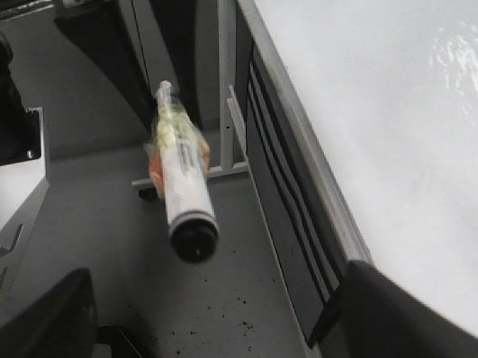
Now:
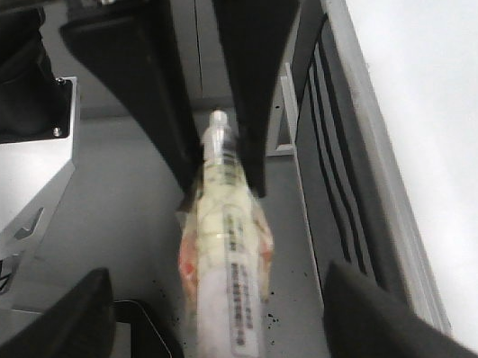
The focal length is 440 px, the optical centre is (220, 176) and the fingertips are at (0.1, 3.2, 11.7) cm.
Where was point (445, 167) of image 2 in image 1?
[350, 133]
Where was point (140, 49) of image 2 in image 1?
[106, 27]
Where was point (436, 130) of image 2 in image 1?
[341, 108]
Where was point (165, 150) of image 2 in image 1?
[130, 98]
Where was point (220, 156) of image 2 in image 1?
[168, 100]
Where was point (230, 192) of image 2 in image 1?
[176, 115]
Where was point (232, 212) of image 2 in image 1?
[178, 124]
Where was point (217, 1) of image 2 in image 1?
out of view
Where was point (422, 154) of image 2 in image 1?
[334, 127]
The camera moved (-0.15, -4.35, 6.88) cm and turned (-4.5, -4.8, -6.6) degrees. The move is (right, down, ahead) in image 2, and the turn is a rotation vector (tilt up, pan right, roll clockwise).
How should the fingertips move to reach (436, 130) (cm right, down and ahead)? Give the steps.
In image 1: (341, 108)
Lens distortion: small
Without the rotation = (341, 108) rotated by (4.5, 4.8, 6.6) degrees = (393, 87)
Shift in x = 393 − 436 = -43 px
Pixels from centre = 393 − 220 = 173 px
Depth = (focal length × move right − pixels from centre × move ahead) / shift = (440 × (-0.15) − 173 × 6.88) / (-43) = (-66 − 1190.24) / (-43) = -1256.24 / (-43) = 29.2 cm
Right of the camera ≈ 14.2 cm
Down from the camera ≈ -3.0 cm
Offset = (right, down, depth) − fingertips = (14.2, -3.0, 29.2) − (0.1, 3.2, 11.7) = (14.1, -6.2, 17.5) cm
Between the fingers? no
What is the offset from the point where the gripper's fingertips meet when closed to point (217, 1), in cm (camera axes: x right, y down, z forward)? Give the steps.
In image 1: out of view, so can't triangulate
Depth ≈ 10.5 cm
Right of the camera = (x − centre x) × depth / focal length = (217 − 220) × 10.5 / 440 = -0.1 cm
Down from the camera = (y − centre y) × depth / focal length = (1 − 176) × 10.5 / 440 = -4.2 cm
Offset = (right, down, depth) − fingertips = (-0.1, -4.2, 10.5) − (0.1, 3.2, 11.7) = (-0.2, -7.4, -1.2) cm
Between the fingers? no
